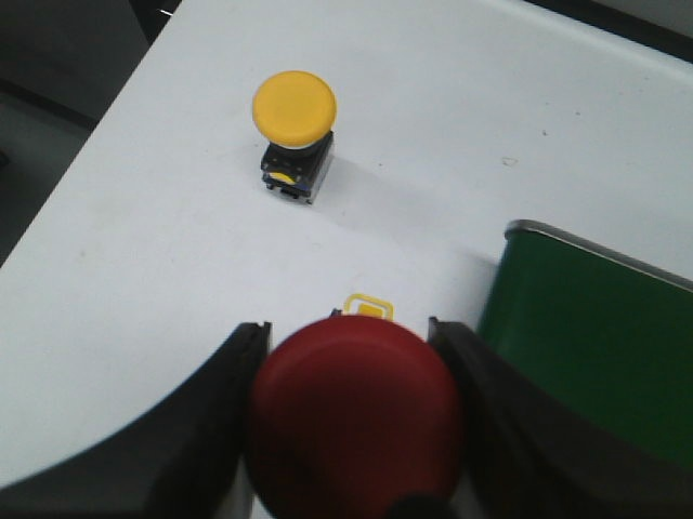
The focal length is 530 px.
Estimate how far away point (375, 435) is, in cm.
9.0
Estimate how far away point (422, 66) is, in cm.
33.9
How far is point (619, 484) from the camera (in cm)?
6.2
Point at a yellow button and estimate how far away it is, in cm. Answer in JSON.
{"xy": [295, 103], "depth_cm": 24.0}
